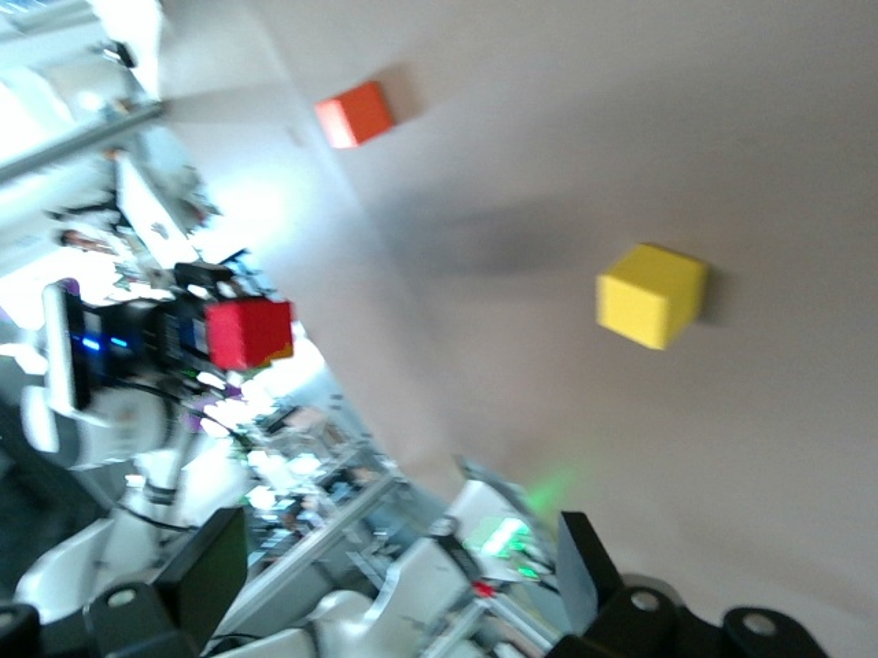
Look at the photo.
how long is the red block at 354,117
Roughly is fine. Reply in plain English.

Looks like 68 mm.

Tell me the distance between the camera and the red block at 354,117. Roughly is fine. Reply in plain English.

519 mm.

